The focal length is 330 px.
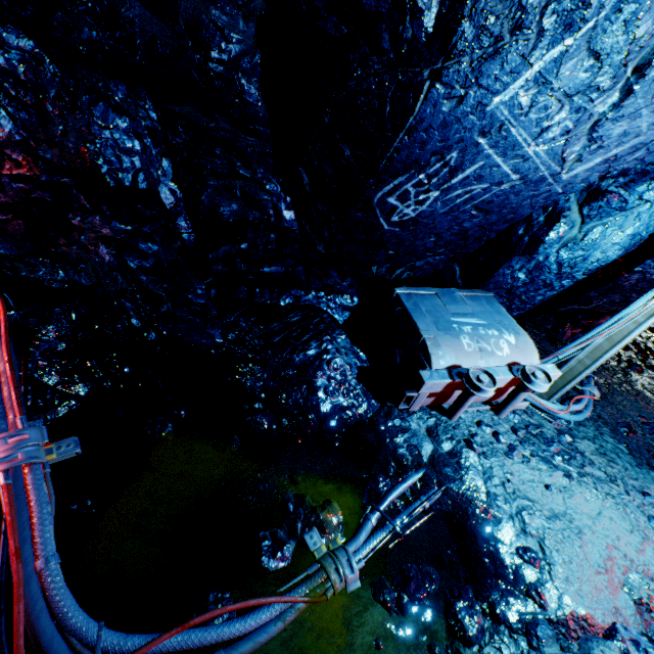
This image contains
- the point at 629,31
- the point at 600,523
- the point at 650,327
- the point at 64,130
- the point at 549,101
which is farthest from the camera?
the point at 650,327

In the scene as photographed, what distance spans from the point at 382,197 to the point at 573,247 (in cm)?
203

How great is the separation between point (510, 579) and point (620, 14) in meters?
3.48

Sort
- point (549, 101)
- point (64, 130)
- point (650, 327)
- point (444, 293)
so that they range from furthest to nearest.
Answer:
1. point (650, 327)
2. point (444, 293)
3. point (64, 130)
4. point (549, 101)

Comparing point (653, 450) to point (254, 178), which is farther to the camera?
point (653, 450)

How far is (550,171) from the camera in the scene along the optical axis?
283cm

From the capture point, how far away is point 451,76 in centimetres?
208

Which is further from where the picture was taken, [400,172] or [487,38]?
[400,172]

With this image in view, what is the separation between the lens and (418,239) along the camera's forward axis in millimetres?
3750

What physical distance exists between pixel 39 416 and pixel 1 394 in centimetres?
37

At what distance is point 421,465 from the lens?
2.77 m

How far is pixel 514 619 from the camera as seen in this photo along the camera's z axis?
2041mm

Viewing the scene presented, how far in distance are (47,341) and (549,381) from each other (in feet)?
13.4

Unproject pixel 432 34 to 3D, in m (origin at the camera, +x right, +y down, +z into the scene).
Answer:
(0.63, -1.74, 1.95)

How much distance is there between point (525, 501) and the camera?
2711mm

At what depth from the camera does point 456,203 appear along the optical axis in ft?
10.5

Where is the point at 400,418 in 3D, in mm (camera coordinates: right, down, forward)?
(690, 864, 3090)

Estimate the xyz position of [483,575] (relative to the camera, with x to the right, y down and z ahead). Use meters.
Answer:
(1.04, 1.65, 2.17)

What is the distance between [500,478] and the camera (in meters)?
2.83

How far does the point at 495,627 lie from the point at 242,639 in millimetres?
1519

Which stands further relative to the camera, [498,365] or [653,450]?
[653,450]

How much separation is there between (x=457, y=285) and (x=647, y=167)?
6.62 ft

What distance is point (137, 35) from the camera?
2.40 metres
